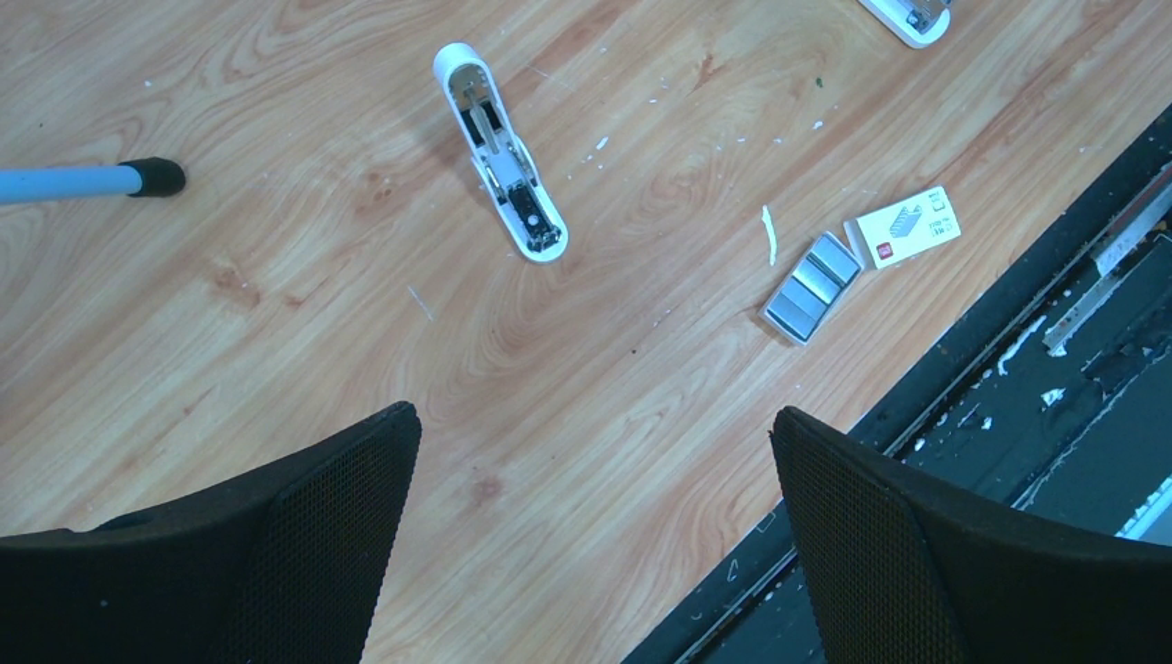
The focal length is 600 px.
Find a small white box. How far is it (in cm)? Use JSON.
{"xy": [914, 224], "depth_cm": 32.5}
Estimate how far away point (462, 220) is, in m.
0.323
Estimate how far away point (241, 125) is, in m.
0.316
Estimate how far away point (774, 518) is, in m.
0.328
